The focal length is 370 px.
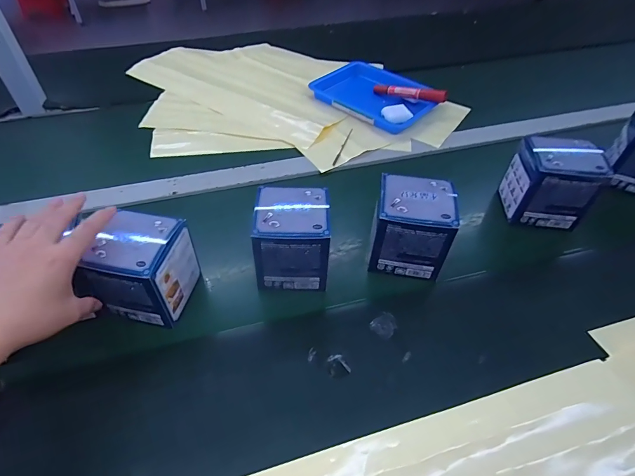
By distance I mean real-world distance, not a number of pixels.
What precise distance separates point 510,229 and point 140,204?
0.522m

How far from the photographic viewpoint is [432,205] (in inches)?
15.64

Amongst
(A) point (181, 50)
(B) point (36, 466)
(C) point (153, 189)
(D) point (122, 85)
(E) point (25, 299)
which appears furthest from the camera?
(A) point (181, 50)

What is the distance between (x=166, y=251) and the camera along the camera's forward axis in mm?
347

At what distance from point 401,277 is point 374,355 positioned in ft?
0.374

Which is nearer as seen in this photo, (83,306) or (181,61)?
(83,306)

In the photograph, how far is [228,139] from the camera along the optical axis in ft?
2.046

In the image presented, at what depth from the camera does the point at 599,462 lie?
0.302 metres

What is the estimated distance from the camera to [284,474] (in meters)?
0.300

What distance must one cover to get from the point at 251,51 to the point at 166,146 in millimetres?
379

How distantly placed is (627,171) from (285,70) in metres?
0.625

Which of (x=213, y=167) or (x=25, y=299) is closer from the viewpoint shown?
(x=25, y=299)

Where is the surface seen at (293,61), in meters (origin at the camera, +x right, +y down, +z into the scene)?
(-0.058, -0.402, 0.833)

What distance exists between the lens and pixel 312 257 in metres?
0.383

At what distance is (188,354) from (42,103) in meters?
0.601

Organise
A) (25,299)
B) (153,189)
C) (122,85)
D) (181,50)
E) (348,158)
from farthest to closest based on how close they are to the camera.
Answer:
1. (181,50)
2. (122,85)
3. (348,158)
4. (153,189)
5. (25,299)

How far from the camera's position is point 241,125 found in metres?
0.646

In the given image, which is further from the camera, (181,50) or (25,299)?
(181,50)

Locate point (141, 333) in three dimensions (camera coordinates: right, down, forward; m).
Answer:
(-0.192, 0.104, 0.386)

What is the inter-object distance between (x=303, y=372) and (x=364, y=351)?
6.5cm

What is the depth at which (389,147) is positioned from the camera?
2.068 feet

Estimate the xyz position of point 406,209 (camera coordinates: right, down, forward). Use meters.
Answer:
(0.092, -0.030, 0.395)

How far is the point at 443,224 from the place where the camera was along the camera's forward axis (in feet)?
1.261
